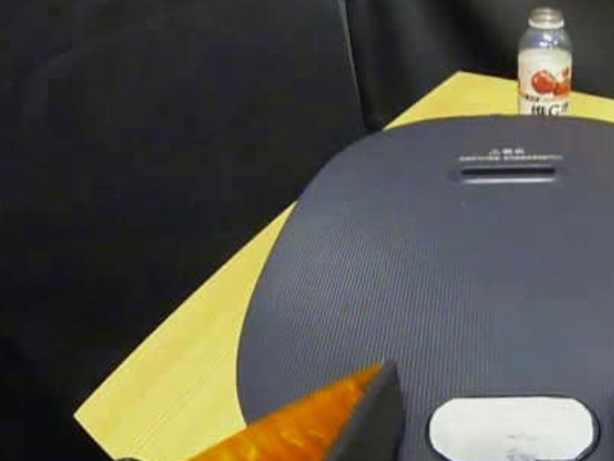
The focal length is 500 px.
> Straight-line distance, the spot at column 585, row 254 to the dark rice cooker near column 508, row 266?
The spot at column 585, row 254 and the dark rice cooker near column 508, row 266 are 3.3 centimetres apart.
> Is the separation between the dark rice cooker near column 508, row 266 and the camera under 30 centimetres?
yes
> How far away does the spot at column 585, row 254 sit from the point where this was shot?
In camera coordinates, the spot at column 585, row 254 has a depth of 17.3 centimetres.
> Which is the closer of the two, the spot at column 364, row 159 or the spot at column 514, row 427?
From the camera's viewpoint, the closer of the spot at column 364, row 159 and the spot at column 514, row 427 is the spot at column 514, row 427.
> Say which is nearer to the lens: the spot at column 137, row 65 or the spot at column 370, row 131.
Checking the spot at column 137, row 65 against the spot at column 370, row 131, the one with less depth is the spot at column 137, row 65.
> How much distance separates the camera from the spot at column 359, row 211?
The spot at column 359, row 211 lies at roughly 23.3 centimetres from the camera.
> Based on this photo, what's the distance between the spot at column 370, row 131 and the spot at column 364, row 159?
The distance separating the spot at column 370, row 131 and the spot at column 364, row 159 is roughly 82.7 centimetres.
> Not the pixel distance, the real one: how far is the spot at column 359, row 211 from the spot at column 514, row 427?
A string stretched from the spot at column 359, row 211 to the spot at column 514, row 427 would measure 13.3 centimetres.
